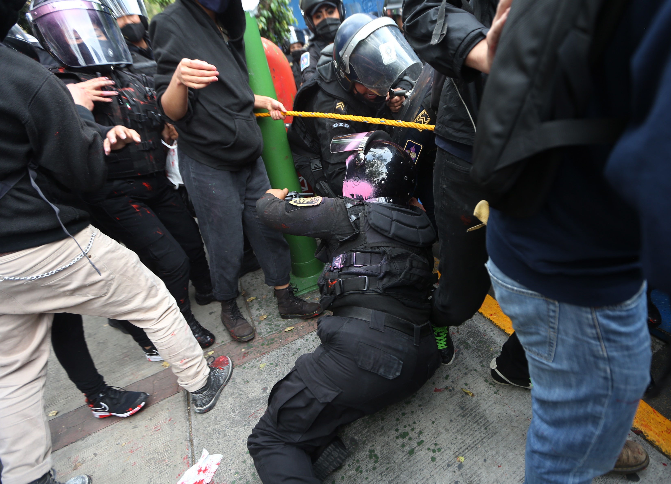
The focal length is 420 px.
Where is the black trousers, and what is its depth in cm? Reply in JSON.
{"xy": [458, 242], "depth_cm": 128.2}
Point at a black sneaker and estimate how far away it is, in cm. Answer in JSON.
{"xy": [117, 402], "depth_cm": 158.7}
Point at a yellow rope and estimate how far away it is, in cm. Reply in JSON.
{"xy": [355, 118], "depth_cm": 162.7}
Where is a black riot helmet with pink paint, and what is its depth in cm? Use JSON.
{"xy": [376, 168], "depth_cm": 157.7}
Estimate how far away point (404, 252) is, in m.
1.39
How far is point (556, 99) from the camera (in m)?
0.64
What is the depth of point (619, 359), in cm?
77.2
